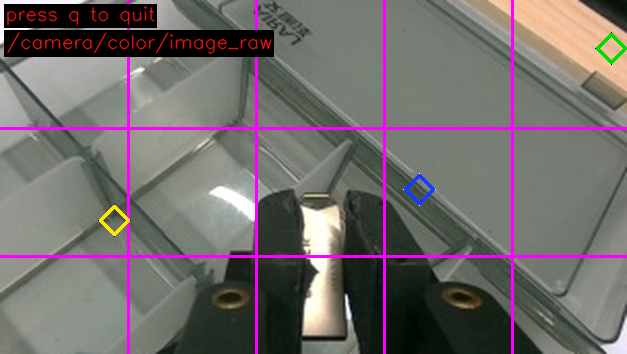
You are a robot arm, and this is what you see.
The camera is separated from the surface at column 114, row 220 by 15.6 cm.
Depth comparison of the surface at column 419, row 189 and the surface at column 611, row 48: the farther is the surface at column 611, row 48.
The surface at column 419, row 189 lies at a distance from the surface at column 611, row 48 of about 23.6 cm.
